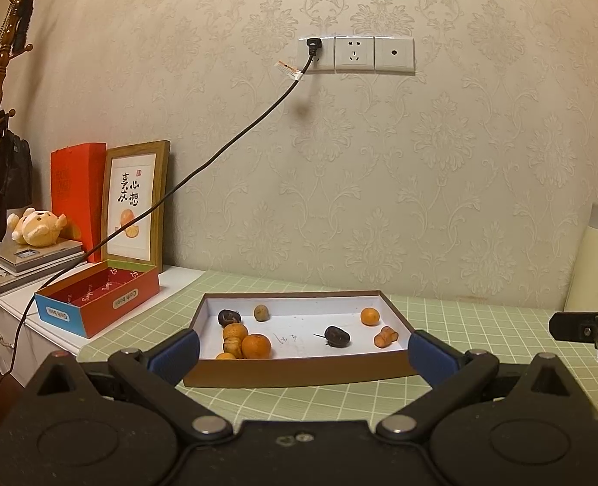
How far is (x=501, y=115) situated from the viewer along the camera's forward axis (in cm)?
55.5

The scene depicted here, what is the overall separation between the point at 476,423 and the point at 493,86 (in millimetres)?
733

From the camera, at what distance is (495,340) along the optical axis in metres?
0.480

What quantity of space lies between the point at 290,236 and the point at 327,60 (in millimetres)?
421

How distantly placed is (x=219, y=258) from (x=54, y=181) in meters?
0.677

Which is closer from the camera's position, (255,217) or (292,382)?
(292,382)

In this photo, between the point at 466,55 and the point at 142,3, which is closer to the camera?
the point at 466,55

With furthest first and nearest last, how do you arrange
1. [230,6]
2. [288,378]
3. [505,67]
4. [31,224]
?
[31,224] → [230,6] → [505,67] → [288,378]

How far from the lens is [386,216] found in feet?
2.239

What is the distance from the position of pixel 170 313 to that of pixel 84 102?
884mm

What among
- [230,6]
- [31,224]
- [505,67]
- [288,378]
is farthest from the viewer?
[31,224]

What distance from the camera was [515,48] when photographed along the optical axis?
1.647 feet

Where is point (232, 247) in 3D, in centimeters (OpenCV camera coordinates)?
(-16.8, 1.2, 80.8)

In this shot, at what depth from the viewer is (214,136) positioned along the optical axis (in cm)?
76.0

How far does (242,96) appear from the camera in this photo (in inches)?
28.22

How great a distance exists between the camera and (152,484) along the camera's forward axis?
0.039 m

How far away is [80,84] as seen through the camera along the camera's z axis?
2.869 feet

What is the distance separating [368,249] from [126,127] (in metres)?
0.789

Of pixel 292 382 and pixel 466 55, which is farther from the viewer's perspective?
pixel 466 55

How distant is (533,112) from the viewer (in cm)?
52.8

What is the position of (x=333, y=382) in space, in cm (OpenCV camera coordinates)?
(4.5, 18.2, 39.1)

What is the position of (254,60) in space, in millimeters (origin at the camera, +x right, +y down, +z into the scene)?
(-109, -445, 687)

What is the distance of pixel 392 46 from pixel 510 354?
0.655 m
